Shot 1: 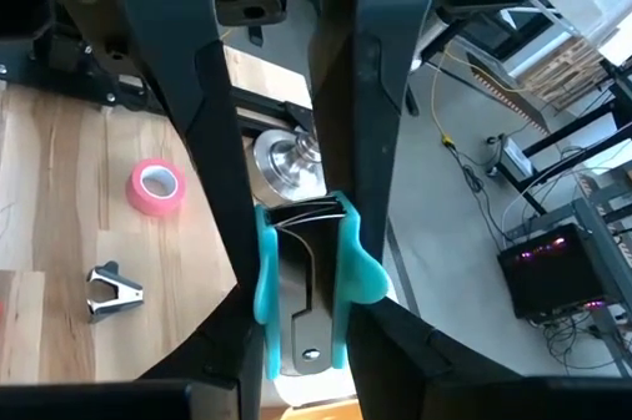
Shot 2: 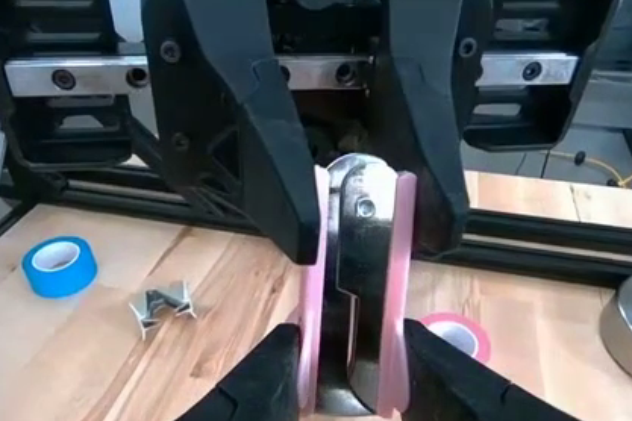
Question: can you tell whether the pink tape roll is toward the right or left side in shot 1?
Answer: left

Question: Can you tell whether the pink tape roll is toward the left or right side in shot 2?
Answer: right

